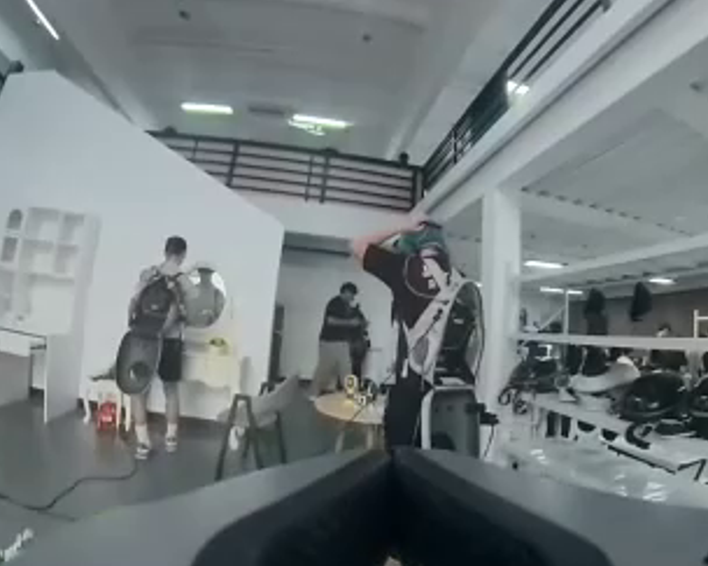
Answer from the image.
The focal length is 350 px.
Say which is more distant from the camera: the spot at pixel 208,341 or the spot at pixel 492,366.
1: the spot at pixel 208,341 2: the spot at pixel 492,366

1: the spot at pixel 208,341

Depth reading at the spot at pixel 473,338?
1: 1.65 metres 2: 2.45 metres

1: 1.65 metres

How far back from the lens is the spot at pixel 229,250?
1: 3.86 metres 2: 1.81 metres

1: 3.86 metres

From this vantage point, how far off is the spot at pixel 595,201?
1: 6.88 metres 2: 3.70 metres

2: 3.70 metres

What is the distance between the camera and the spot at pixel 455,3?
1: 8.89 metres 2: 15.97 metres 3: 28.71 metres 4: 4.95 metres

4: 4.95 metres

